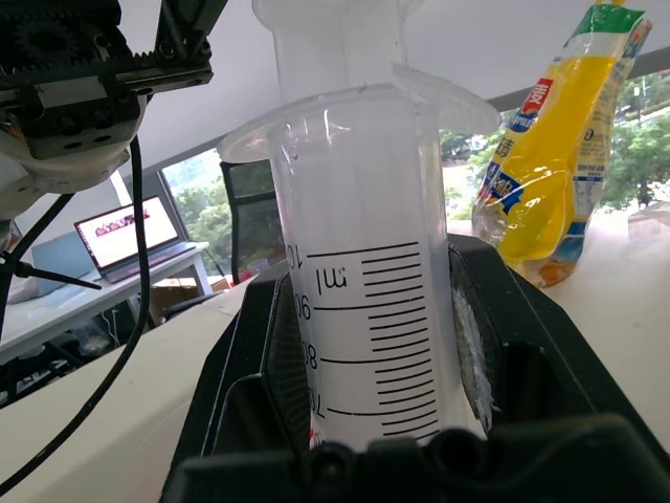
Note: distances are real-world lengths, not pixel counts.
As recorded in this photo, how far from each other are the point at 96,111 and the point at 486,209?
1.125 ft

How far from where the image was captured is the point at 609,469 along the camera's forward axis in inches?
1.95

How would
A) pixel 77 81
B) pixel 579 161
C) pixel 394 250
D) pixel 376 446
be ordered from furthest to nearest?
pixel 579 161 → pixel 77 81 → pixel 394 250 → pixel 376 446

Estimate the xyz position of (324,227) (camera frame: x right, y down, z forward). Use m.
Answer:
(-0.001, -0.004, 0.079)

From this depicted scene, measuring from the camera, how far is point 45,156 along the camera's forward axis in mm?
142

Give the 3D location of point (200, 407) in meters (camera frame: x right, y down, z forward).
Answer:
(-0.019, 0.023, 0.061)

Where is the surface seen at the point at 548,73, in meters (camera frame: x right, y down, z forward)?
(0.188, -0.153, 0.354)

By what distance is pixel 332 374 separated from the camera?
0.269 feet

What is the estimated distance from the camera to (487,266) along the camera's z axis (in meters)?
0.079

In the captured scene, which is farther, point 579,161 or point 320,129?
point 579,161

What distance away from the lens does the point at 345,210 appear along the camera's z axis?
77 mm

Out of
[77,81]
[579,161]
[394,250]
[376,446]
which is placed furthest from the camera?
[579,161]

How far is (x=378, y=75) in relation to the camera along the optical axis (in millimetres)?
77

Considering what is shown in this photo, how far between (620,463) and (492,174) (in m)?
0.390

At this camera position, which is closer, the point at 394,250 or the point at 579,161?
the point at 394,250

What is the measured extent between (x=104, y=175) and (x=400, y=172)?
164 mm

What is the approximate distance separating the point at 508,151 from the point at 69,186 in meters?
0.362

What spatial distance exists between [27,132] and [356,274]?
11.7 centimetres

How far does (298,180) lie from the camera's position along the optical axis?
0.080 metres

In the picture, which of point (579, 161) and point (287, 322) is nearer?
point (287, 322)

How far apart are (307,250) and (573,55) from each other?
35.5 cm

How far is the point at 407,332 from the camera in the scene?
0.079m

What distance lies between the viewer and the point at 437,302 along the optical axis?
0.081 metres
